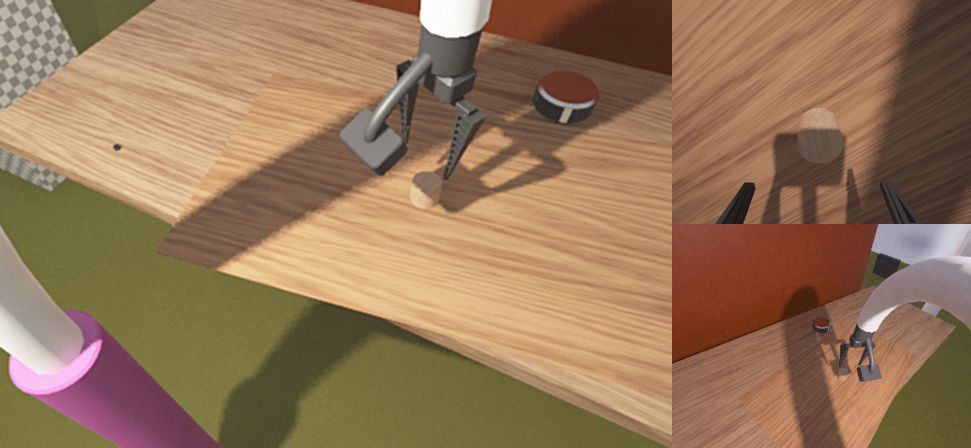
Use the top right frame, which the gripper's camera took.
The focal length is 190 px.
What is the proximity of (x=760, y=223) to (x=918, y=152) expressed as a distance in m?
0.207

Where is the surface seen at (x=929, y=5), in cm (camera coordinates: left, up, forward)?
(-7.7, 7.6, 13.3)

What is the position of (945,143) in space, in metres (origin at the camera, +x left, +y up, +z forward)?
(-0.129, -0.033, 0.194)

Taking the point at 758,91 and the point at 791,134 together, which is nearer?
the point at 758,91

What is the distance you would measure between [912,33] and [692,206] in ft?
0.926

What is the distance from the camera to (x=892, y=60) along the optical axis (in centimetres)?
15.0

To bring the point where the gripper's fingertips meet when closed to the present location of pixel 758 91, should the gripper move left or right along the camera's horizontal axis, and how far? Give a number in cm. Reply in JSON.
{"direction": "left", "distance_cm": 5.0}

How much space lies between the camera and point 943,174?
0.216 metres

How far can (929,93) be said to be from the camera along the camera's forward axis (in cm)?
16.6

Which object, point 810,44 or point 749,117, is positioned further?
point 749,117

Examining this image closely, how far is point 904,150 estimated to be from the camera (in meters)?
0.195

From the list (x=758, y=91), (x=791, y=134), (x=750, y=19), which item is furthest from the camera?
(x=791, y=134)

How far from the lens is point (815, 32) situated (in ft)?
0.448

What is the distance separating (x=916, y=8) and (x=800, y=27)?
8.4 cm

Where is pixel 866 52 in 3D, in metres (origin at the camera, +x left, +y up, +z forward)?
(-0.035, 0.047, 0.146)

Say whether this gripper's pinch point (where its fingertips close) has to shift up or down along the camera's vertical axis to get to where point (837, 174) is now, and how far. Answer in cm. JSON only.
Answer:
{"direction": "down", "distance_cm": 3.2}

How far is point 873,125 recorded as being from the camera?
178mm

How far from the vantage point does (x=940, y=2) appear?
0.435 feet

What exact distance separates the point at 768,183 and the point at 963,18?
0.229 meters

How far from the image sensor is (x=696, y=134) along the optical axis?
169 mm

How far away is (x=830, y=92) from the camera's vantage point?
0.159m

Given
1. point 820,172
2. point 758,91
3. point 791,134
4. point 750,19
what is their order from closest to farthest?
point 750,19, point 758,91, point 791,134, point 820,172

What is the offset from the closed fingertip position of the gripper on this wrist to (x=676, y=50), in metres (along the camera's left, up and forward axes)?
(0.104, 0.081, 0.043)

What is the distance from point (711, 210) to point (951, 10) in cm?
30.4

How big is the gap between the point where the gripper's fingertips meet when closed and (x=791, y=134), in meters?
0.089

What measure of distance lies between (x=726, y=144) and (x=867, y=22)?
0.531 ft
